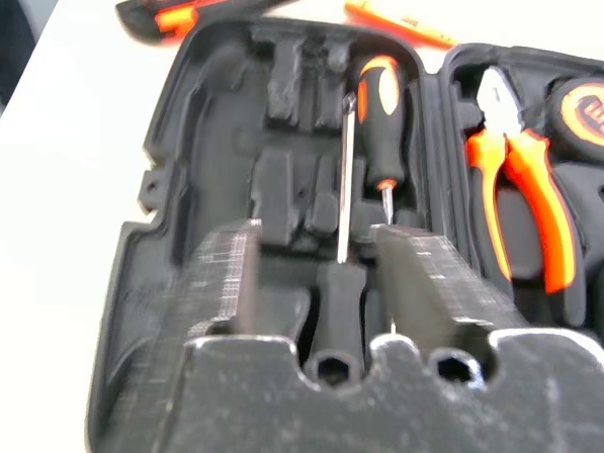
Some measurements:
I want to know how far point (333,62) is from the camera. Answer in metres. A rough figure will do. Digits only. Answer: 0.23
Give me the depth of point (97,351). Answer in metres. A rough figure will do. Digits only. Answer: 0.15
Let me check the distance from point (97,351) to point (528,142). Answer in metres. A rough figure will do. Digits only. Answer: 0.22
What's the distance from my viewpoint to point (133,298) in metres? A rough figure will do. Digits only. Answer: 0.16
